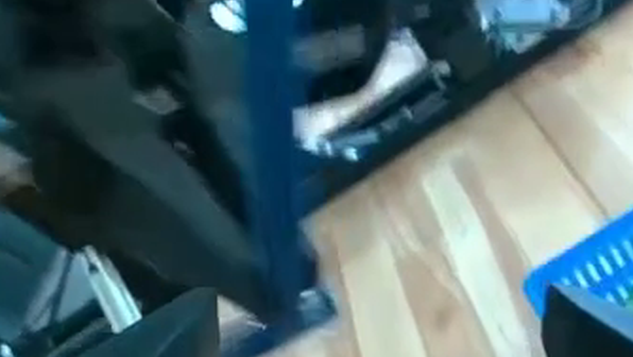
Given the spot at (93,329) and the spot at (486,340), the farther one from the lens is the spot at (93,329).
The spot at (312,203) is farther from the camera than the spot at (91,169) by 16.7 inches.
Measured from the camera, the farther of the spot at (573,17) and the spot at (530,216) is the spot at (573,17).
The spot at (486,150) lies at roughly 19.4 inches from the camera.
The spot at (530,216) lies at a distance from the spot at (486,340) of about 3.8 inches.
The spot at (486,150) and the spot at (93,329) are 18.2 inches apart.
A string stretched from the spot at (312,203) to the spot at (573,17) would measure 10.9 inches.
